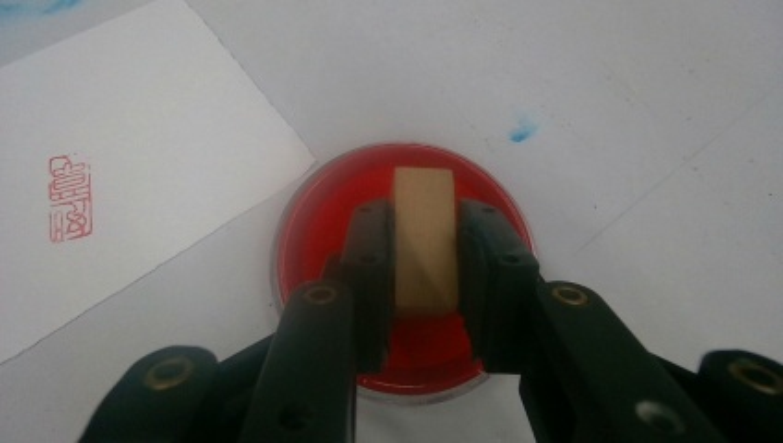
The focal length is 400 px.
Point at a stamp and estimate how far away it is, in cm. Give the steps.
Position in the image: (69, 181)
Endpoints: (50, 199), (91, 199)
Size in the image = 91 - 50 = 41 px
True size ≈ 1.3 cm
Depth = focal length * true size / size in the image = 400 * 1.3 / 41 = 12.7 cm
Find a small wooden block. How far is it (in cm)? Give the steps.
Position in the image: (425, 224)
Endpoints: (424, 168), (427, 314)
Size in the image = sqrt((427 - 424)^2 + (314 - 168)^2) = 146 px
True size ≈ 3.6 cm
Depth = focal length * true size / size in the image = 400 * 3.6 / 146 = 9.9 cm
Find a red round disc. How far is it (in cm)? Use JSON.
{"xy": [431, 364], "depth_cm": 10.9}
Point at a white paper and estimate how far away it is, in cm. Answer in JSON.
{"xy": [143, 126], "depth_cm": 14.3}
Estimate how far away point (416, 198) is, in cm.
9.9
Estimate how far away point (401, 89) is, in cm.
15.6
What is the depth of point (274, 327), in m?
0.12
